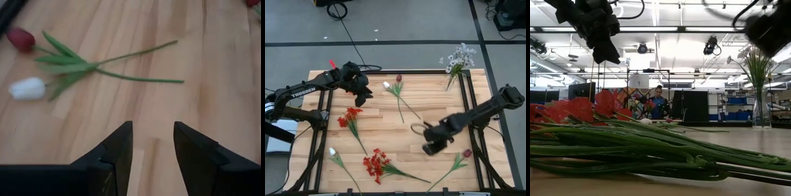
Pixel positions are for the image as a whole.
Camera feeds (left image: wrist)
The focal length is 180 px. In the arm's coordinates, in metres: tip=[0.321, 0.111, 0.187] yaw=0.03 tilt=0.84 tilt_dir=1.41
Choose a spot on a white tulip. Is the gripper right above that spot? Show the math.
White tulip: at (27, 88)
Going straight down, the gripper lands at: (122, 166)
Error right in the image ~ -0.150 m
Error up in the image ~ 0.102 m
Image right, in the arm's axes = (cos(yaw), sin(yaw)) = (cos(0.03), sin(0.03)) = (1.000, 0.030)
Image up, in the arm's axes = (-sin(yaw), cos(yaw)) = (-0.030, 1.000)
Move = error right * image right + error up * image up = -0.150 * (1.000, 0.030) + 0.102 * (-0.030, 1.000) = (-0.153, 0.097) m
New position = tip + move = (0.321, 0.111) + (-0.153, 0.097) = (0.168, 0.208) m
Length of the move = sqrt((-0.153)**2 + 0.097**2) = 0.181 m
Lined up (within 0.02 m)? 0.181 >= 0.02, so no
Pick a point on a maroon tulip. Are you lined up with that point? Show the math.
Maroon tulip: at (21, 39)
Going straight down, the gripper lands at: (122, 166)
Error right in the image ~ -0.183 m
Error up in the image ~ 0.191 m
Image right, in the arm's axes = (cos(yaw), sin(yaw)) = (cos(0.03), sin(0.03)) = (1.000, 0.030)
Image up, in the arm's axes = (-sin(yaw), cos(yaw)) = (-0.030, 1.000)
Move = error right * image right + error up * image up = -0.183 * (1.000, 0.030) + 0.191 * (-0.030, 1.000) = (-0.189, 0.186) m
New position = tip + move = (0.321, 0.111) + (-0.189, 0.186) = (0.132, 0.297) m
Length of the move = sqrt((-0.189)**2 + 0.186**2) = 0.265 m
Lined up (within 0.02 m)? 0.265 >= 0.02, so no
